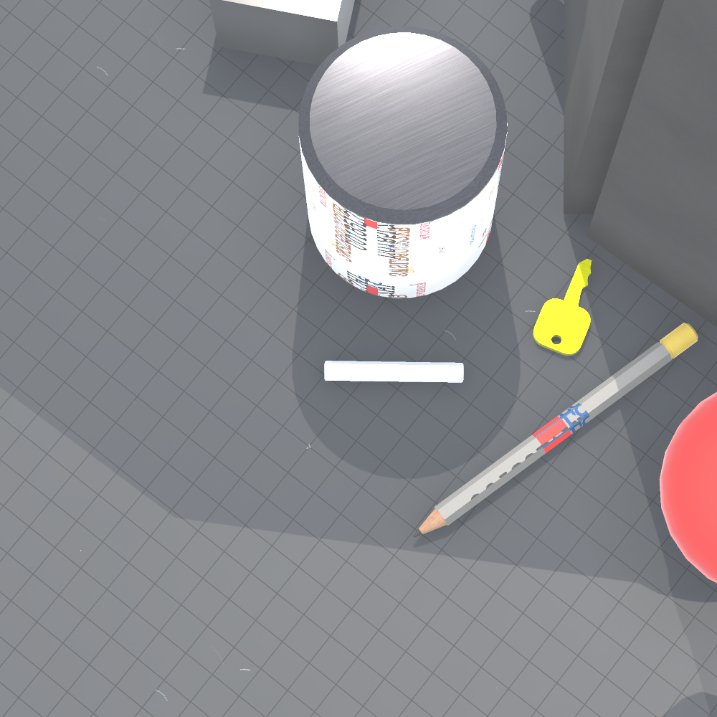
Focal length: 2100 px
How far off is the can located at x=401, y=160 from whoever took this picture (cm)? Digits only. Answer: 73.5
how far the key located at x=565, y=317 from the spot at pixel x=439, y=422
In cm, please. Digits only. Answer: 6.5
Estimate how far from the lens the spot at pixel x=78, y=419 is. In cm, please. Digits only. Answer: 82.8
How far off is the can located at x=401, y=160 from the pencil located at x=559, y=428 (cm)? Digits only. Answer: 14.1
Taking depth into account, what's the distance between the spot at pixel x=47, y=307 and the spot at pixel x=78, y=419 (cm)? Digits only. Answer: 4.8
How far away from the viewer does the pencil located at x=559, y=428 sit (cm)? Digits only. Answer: 81.6
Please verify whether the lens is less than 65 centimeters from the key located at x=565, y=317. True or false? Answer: false
